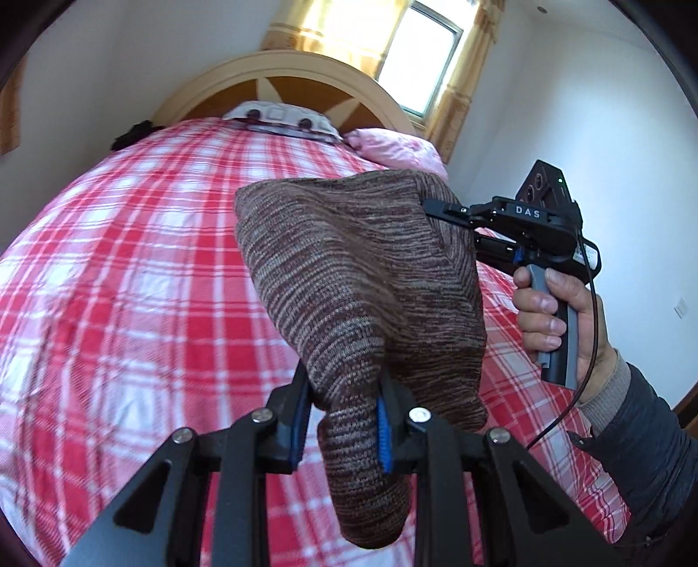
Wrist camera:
[request] How far off is point (474, 464) from whoever took this picture?
[reply] ~2.4 inches
[request] How far off is point (288, 317) from whoever took this picture?
[reply] ~4.4 inches
[request] How far off is point (289, 116) from whoever took this picture?
[reply] ~43.9 inches
[request] How far off is point (289, 87) from whoever took this picture?
[reply] ~48.0 inches
[request] How far off is point (542, 445) from whoever took this picture?
[reply] ~9.3 inches
[request] How far off is point (534, 307) from whoever took this picture?
[reply] ~6.8 inches
[request] i need the depth for point (192, 210)
[reply] ~15.9 inches
